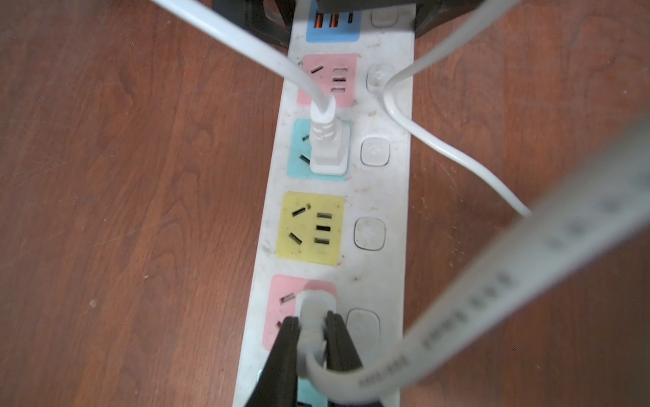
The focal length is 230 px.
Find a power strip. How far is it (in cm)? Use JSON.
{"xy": [332, 231], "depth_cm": 12.3}
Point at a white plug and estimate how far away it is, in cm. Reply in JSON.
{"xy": [328, 130], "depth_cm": 10.8}
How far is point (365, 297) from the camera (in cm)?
11.4
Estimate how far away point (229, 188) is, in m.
0.166
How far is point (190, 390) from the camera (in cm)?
14.2
